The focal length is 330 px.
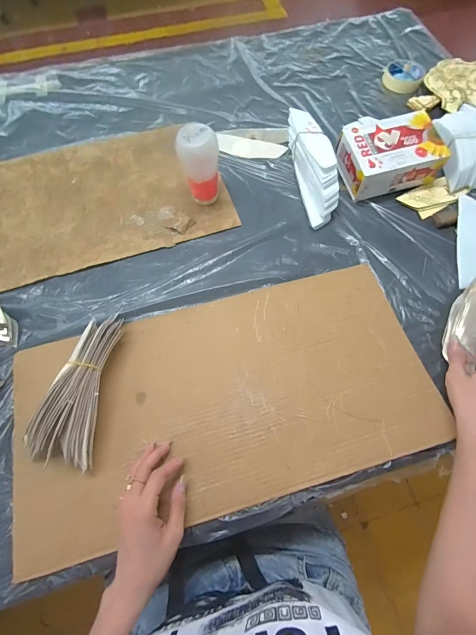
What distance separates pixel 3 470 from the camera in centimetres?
41.2

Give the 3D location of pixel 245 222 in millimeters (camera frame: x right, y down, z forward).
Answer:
(14, -168, 579)

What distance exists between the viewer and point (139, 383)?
0.464 m

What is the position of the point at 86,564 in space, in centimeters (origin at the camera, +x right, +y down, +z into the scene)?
(-17.6, 28.6, 37.9)

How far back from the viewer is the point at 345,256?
1.813ft

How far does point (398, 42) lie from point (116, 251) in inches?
33.43

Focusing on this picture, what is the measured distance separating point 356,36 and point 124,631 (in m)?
1.168

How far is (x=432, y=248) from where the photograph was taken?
0.554m

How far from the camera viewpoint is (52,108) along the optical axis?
2.266 feet

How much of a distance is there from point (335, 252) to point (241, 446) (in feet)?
1.139

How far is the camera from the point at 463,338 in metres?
0.464

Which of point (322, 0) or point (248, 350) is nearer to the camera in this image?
point (248, 350)

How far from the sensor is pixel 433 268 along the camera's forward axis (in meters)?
0.539

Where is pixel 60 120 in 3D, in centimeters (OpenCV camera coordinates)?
(-36.9, -40.8, 67.8)

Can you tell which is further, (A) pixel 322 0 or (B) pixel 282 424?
(A) pixel 322 0

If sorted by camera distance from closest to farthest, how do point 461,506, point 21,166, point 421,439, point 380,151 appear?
1. point 461,506
2. point 421,439
3. point 380,151
4. point 21,166

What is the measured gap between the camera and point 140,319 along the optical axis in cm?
50.0

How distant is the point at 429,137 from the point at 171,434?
0.640m

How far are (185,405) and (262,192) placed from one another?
40.6 centimetres

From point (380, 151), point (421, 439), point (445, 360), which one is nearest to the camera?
point (421, 439)

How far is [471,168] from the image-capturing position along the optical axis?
577mm

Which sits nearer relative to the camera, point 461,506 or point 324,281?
point 461,506

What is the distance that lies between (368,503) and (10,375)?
1058mm
